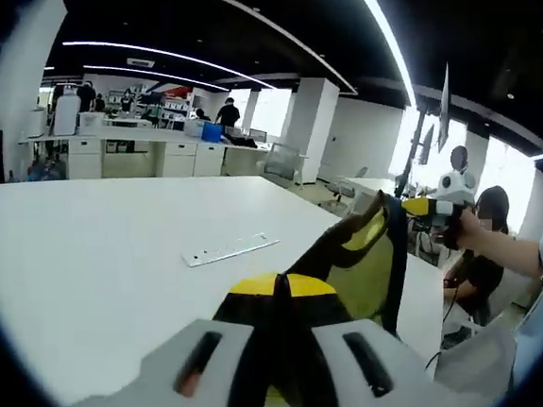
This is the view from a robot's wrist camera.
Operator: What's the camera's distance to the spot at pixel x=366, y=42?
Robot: Roughly 1985mm.
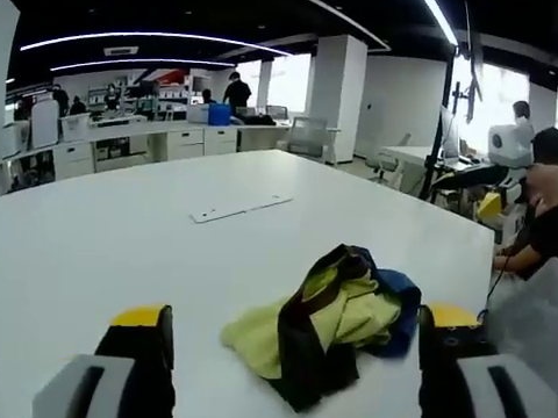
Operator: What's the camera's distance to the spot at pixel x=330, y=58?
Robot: Roughly 3984mm.
